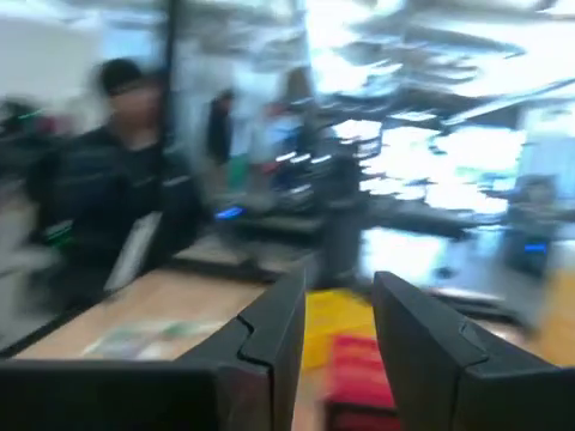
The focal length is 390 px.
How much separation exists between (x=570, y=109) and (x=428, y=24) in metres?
1.334

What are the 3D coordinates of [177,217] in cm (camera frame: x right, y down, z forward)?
(-22.3, 0.4, 81.6)

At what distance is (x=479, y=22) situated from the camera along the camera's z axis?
9.706 ft

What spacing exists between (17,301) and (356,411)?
506 millimetres

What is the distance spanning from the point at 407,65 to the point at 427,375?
3.317m

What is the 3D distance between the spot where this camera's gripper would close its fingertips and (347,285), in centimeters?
66.7

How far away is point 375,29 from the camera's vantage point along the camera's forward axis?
9.807 feet

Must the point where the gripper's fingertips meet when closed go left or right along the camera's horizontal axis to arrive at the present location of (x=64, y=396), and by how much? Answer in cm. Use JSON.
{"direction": "left", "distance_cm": 3.7}

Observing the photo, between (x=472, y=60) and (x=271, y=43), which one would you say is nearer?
(x=271, y=43)

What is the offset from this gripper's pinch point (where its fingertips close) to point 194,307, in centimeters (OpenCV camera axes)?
(-16.4, 12.7, 52.2)

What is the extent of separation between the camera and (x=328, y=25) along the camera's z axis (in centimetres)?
299.8

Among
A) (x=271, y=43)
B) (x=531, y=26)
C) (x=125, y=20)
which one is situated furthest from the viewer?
(x=531, y=26)

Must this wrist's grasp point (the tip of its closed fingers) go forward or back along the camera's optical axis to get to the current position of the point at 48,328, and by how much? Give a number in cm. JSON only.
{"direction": "forward", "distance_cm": 40.4}

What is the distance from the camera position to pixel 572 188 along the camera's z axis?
9.937 feet

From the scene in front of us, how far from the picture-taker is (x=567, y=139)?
9.872ft

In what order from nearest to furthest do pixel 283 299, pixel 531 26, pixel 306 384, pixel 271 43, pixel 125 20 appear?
pixel 283 299, pixel 306 384, pixel 125 20, pixel 271 43, pixel 531 26

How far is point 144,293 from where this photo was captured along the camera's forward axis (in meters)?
0.657

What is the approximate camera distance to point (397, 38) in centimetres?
299.2

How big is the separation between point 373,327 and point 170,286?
1.198 feet

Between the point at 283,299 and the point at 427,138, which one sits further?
the point at 427,138

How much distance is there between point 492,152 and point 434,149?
487 mm

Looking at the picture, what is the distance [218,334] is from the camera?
0.227ft

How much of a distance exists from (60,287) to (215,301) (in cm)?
24.3

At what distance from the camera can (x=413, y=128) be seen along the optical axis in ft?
10.006

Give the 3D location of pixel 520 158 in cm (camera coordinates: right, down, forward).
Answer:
(190.5, -46.5, 306.6)

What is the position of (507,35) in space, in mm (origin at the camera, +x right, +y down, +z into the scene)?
(1730, -1418, 2954)

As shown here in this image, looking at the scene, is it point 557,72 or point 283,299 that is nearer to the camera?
point 283,299
